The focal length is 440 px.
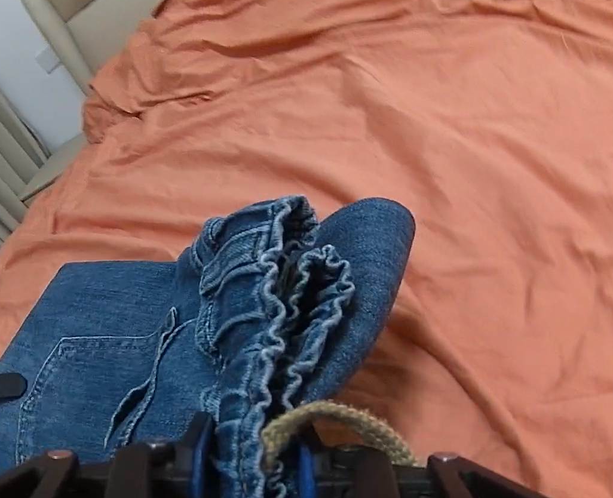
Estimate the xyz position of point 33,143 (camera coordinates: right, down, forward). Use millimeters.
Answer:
(-1134, -493, 1614)

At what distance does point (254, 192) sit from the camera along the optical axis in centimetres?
47.5

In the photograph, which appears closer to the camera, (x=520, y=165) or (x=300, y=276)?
(x=300, y=276)

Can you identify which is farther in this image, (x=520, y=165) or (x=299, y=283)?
(x=520, y=165)

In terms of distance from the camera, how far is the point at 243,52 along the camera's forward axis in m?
0.795

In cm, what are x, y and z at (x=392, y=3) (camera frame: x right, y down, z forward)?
(15.7, -43.3, 69.0)

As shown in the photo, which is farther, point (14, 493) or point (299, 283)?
point (299, 283)

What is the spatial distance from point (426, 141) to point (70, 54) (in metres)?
1.342

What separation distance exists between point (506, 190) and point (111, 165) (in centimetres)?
69.1

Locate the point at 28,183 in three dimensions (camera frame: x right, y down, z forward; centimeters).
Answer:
(-111.1, -31.0, 156.2)

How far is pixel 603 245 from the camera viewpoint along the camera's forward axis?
257 mm

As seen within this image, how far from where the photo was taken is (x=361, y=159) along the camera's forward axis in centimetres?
43.2

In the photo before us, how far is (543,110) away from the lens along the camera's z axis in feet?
1.242

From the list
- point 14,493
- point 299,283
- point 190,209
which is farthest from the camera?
point 190,209

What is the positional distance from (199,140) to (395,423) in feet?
1.713

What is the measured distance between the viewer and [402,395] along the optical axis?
24.4cm

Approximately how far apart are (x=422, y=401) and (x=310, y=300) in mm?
130

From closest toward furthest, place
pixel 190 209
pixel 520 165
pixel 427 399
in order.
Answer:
pixel 427 399
pixel 520 165
pixel 190 209

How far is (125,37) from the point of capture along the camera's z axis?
116.5 cm

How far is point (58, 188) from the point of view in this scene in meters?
0.895

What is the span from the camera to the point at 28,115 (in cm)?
159.2

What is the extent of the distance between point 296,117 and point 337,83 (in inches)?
3.34

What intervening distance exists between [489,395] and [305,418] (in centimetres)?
14.8
